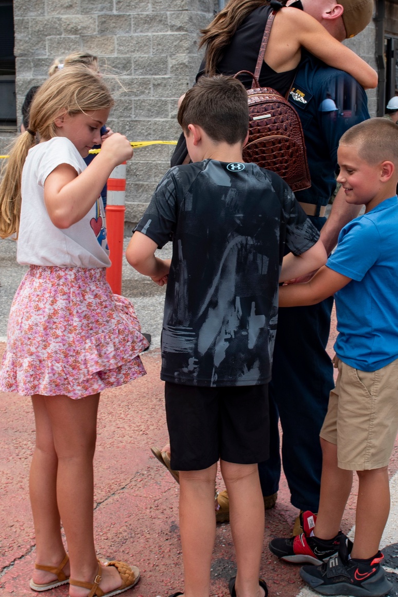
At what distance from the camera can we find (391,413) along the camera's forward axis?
8.44 ft

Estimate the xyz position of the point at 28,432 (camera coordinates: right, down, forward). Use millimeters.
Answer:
(-893, 699, 4057)

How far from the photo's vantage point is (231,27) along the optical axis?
2751 mm

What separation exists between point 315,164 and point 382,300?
594 millimetres

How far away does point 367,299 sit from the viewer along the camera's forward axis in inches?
99.6

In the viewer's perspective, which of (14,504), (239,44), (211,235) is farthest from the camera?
(14,504)

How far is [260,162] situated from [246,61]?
0.44 meters

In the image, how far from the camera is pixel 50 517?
8.77 ft

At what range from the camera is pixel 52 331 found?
2463mm

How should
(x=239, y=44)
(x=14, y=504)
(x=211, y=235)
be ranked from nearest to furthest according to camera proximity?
(x=211, y=235), (x=239, y=44), (x=14, y=504)

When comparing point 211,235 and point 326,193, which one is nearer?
point 211,235

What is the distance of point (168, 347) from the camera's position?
7.71 feet

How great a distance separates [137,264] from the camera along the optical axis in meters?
2.27

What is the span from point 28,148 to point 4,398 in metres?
2.29

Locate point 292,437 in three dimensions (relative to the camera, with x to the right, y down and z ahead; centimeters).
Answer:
(35, 53, 293)

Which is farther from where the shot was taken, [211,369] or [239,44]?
[239,44]

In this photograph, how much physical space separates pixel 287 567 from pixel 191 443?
2.71 feet

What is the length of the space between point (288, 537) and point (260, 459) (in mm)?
752

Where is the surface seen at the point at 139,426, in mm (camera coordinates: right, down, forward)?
(-315, 684, 4120)

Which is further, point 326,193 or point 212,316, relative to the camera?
point 326,193

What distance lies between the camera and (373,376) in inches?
100

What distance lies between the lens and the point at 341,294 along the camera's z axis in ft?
8.52

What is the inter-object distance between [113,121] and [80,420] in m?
7.75
